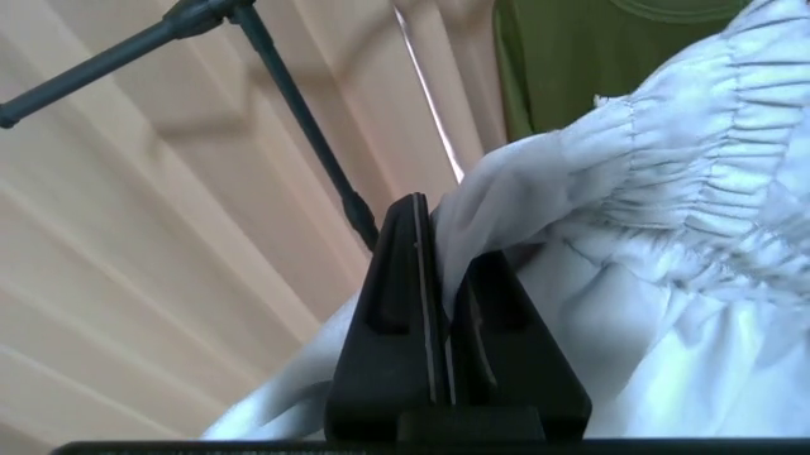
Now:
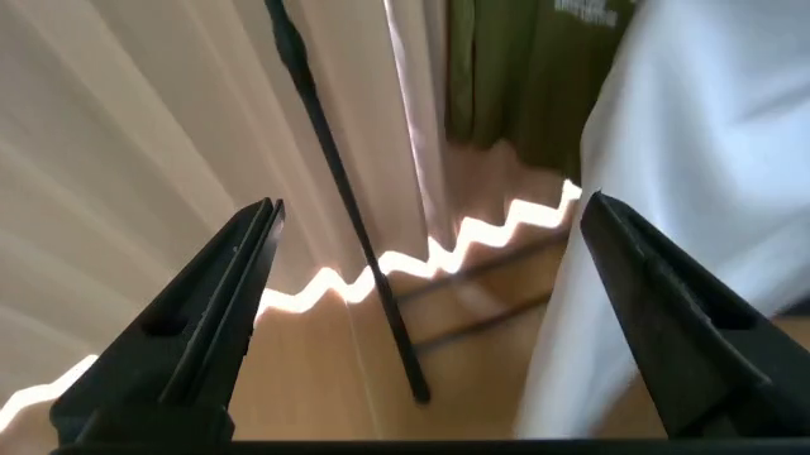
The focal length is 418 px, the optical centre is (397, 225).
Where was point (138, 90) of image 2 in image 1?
[240, 243]
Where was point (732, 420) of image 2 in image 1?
on the gripper
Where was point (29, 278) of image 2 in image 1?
[156, 392]
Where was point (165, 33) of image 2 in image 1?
[261, 197]
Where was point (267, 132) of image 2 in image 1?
[348, 261]
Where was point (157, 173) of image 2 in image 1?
[256, 301]
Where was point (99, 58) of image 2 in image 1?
[211, 222]
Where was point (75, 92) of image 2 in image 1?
[194, 246]
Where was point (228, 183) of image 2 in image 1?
[314, 309]
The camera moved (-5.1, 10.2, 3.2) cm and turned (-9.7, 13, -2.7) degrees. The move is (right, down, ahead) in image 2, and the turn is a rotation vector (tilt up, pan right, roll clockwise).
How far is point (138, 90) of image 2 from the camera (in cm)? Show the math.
In image 1: (240, 243)
Lens distortion: small
With the camera's turn undone = (240, 243) rotated by (9.7, -13, 2.7) degrees = (118, 159)
Shift in y = 159 - 90 = 69 px
Pixels from centre = 159 - 225 = -66 px
Depth = (focal length * move down - pixels from centre * move ahead) / shift = (418 * 10.2 - (-66) * 3.2) / 69 = (4263.6 - (-211.2)) / 69 = 4474.8 / 69 = 64.9 cm
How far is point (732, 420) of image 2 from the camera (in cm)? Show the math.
In image 1: it moves with the camera, so can't triangulate
Estimated depth: about 9.0 cm
